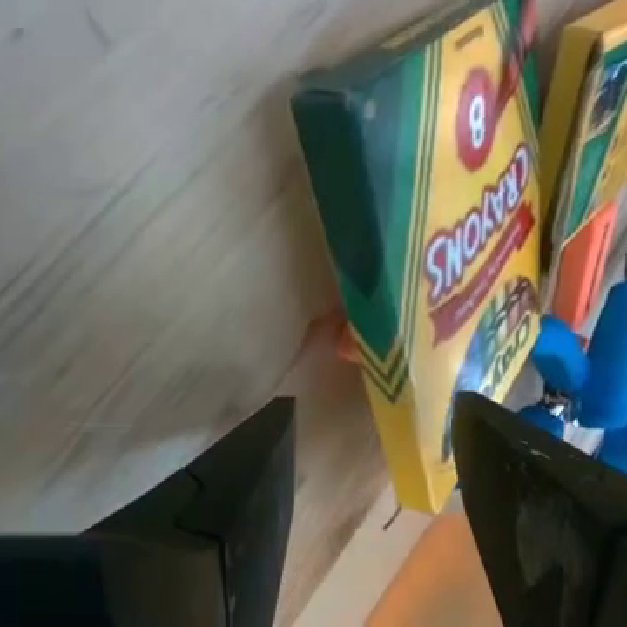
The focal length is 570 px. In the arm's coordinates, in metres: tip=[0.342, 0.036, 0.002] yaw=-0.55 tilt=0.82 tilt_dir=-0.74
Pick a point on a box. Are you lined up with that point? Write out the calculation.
Box: pixel (413, 115)
Where the gripper would land if lowered vertically: (362, 407)
Offset right in the picture: about 0.009 m
Offset up in the picture: about 0.055 m
Picture right, in the arm's axes = (cos(yaw), sin(yaw)) = (cos(-0.55), sin(-0.55)) = (0.853, -0.523)
Picture up, in the arm's axes = (-sin(yaw), cos(yaw)) = (0.523, 0.853)
Move = offset right * picture right + offset up * picture up = 0.009 * (0.853, -0.523) + 0.055 * (0.523, 0.853) = (0.036, 0.042) m
Target = tip + move = (0.342, 0.036) + (0.036, 0.042) = (0.378, 0.078) m
Length of the move = sqrt(0.036^2 + 0.042^2) = 0.055 m
Lined up (within 0.02 m)? 0.055 >= 0.02, so no
